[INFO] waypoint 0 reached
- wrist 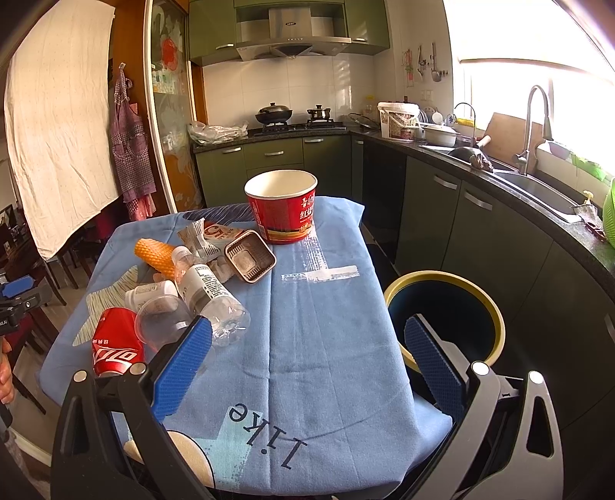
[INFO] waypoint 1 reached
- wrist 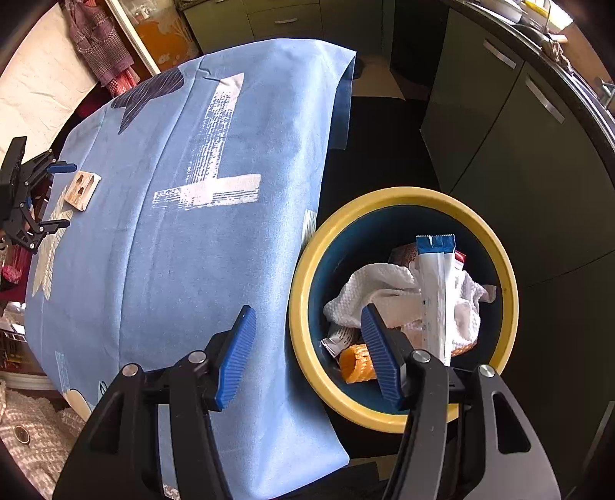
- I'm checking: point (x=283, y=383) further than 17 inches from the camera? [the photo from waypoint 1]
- No.
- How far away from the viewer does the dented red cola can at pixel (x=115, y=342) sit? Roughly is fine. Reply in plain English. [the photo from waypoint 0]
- The camera's distance to the dented red cola can at pixel (x=115, y=342) comes out to 8 inches.
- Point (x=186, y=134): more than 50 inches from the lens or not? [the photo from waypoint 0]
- Yes.
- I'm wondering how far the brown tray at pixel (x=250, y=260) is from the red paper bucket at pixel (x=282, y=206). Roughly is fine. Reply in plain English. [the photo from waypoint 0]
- Measured in 3D, the distance from the red paper bucket at pixel (x=282, y=206) to the brown tray at pixel (x=250, y=260) is 4 inches.
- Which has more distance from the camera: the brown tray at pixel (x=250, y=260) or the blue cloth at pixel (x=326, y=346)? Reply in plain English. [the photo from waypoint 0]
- Comparing how far the blue cloth at pixel (x=326, y=346) and the brown tray at pixel (x=250, y=260) are from the camera, the farther is the brown tray.
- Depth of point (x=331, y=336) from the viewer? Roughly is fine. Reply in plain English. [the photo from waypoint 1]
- The camera sees point (x=331, y=336) at a depth of 9 inches.
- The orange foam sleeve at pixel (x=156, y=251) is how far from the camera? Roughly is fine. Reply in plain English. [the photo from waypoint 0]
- By my estimate, the orange foam sleeve at pixel (x=156, y=251) is 14 inches from the camera.
